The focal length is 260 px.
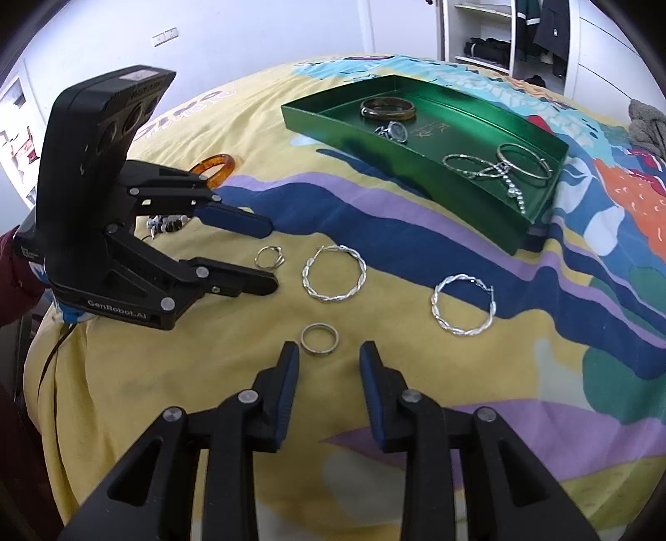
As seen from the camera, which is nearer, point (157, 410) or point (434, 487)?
point (434, 487)

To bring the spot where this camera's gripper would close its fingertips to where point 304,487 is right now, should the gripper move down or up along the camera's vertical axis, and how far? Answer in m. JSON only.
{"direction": "down", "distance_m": 0.054}

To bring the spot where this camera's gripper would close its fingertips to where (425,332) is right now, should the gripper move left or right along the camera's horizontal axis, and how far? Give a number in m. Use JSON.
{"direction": "right", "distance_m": 0.049}

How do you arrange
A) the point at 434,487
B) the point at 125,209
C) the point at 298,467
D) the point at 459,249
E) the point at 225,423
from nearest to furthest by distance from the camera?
1. the point at 434,487
2. the point at 225,423
3. the point at 298,467
4. the point at 125,209
5. the point at 459,249

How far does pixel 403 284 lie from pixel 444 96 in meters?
0.33

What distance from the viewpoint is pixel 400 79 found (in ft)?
1.03

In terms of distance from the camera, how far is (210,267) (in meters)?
0.13

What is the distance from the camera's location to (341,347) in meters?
0.13

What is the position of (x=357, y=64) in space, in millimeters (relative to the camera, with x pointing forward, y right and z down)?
(544, 80, -628)

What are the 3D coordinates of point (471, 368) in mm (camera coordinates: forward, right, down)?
(106, 69, 43)

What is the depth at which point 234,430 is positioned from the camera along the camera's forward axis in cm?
6.1

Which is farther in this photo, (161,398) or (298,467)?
(161,398)

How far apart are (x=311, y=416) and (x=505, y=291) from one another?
12.9 centimetres

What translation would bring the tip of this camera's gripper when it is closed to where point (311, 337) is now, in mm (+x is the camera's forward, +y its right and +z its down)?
(8, -11, -5)

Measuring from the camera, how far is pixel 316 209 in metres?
0.18

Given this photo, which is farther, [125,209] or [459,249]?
[459,249]

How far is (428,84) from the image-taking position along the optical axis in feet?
0.93

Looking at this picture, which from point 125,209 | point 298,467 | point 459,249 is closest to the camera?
point 298,467

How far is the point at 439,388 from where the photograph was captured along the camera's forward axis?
0.342 feet

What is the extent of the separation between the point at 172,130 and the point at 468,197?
632 millimetres

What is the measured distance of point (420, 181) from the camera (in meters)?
0.18

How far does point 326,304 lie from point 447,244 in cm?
8.7

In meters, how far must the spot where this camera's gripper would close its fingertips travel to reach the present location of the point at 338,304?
0.03

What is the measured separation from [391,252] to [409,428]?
0.366 feet

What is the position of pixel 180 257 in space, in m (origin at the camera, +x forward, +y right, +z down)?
(0.187, -0.124, -0.019)

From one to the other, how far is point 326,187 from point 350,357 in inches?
5.19

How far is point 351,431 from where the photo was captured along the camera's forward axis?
96 mm
